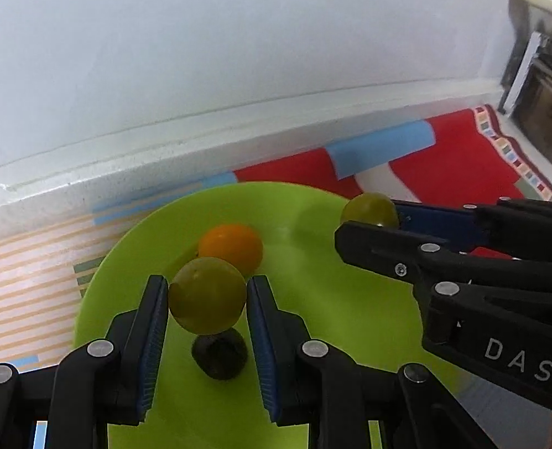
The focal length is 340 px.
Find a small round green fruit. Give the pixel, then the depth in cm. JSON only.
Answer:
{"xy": [207, 294], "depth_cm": 11.2}

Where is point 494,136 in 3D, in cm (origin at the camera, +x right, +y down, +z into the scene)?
(32.4, -11.5, 40.7)

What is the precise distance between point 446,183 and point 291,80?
0.188 m

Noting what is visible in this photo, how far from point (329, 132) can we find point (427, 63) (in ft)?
0.528

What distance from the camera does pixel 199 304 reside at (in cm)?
11.1

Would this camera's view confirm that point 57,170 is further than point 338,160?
No

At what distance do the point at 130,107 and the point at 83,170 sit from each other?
5.2 cm

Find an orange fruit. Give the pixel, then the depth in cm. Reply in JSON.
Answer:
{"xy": [231, 246], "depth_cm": 19.0}

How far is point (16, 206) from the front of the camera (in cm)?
16.8

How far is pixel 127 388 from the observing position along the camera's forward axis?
6.6 cm

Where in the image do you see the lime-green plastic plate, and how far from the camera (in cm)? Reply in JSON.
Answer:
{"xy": [321, 310], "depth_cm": 20.2}

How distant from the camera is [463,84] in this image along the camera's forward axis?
386mm

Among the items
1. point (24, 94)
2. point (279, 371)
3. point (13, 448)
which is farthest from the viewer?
point (24, 94)

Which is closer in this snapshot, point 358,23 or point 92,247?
point 92,247

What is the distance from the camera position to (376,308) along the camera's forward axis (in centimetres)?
20.5

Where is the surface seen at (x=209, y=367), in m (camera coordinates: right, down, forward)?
(-0.029, 0.070, 0.153)

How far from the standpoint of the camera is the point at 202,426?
0.145 m

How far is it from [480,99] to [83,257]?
52.7 centimetres

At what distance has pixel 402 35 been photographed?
26.6 cm

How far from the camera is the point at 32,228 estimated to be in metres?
0.181
